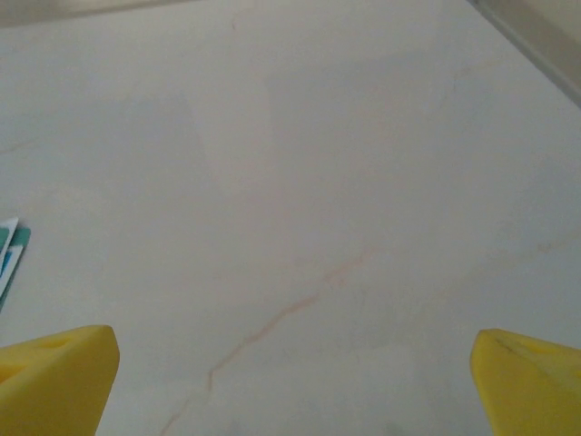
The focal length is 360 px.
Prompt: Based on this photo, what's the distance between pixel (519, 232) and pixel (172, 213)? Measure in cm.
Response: about 20.4cm

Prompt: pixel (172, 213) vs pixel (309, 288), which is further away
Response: pixel (172, 213)

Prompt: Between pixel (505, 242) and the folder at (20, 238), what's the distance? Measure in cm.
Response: about 28.8cm

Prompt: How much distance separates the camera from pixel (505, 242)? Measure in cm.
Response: about 19.4cm

